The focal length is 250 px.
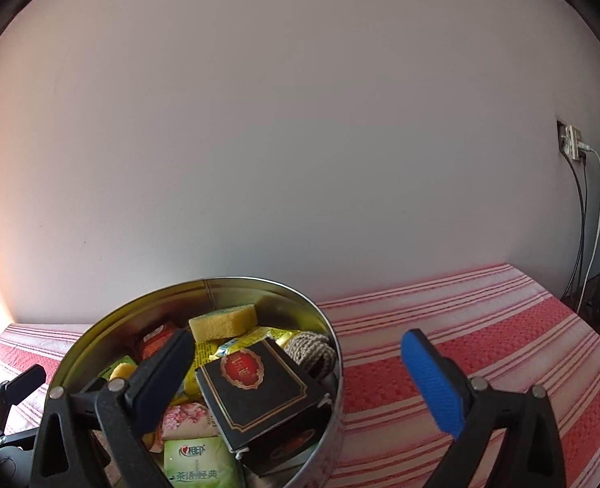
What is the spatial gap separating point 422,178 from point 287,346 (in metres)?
0.241

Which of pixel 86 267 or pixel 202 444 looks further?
pixel 86 267

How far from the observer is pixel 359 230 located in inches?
11.40

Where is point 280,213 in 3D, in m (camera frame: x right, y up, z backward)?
(-0.022, 0.034, -0.275)

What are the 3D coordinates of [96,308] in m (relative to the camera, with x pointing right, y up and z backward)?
(-0.330, -0.098, -0.296)

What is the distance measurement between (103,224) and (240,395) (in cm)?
29.8

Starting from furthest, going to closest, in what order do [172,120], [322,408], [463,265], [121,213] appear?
[463,265] → [121,213] → [172,120] → [322,408]

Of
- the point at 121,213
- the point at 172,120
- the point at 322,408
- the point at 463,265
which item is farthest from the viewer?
the point at 463,265

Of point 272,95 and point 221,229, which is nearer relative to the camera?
point 272,95

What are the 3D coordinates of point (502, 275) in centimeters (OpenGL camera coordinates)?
(31.5, -4.3, -29.4)

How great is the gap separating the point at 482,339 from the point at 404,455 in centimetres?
15.3

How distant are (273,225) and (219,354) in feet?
0.496

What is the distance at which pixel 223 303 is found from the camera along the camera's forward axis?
264mm

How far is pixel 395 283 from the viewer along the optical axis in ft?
1.052

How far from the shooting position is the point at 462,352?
0.622 feet

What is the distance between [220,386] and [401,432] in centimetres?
13.3

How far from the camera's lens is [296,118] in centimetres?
24.0

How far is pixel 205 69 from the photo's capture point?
20.9 cm

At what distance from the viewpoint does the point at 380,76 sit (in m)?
0.225

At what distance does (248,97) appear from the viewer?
0.227 metres

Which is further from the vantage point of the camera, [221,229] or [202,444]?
[221,229]

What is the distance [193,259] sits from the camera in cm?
28.6

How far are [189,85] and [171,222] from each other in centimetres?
16.0
